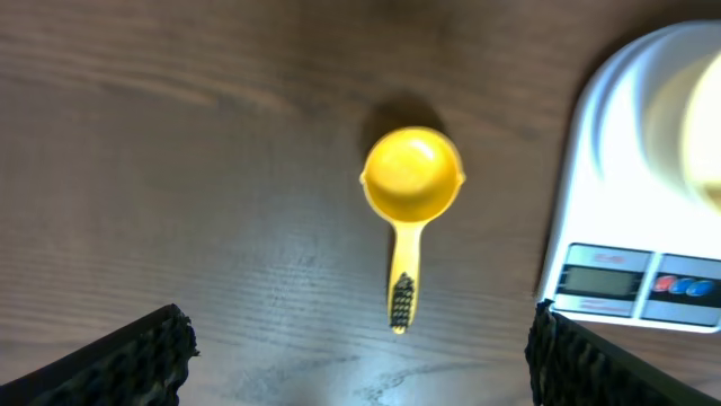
Query: Give the coordinates of the display relative to where the fingertips meet when the gripper is closed, in inches, camera axes x right, y down, z forward.
Result: 6.6, 0.9, 6.9
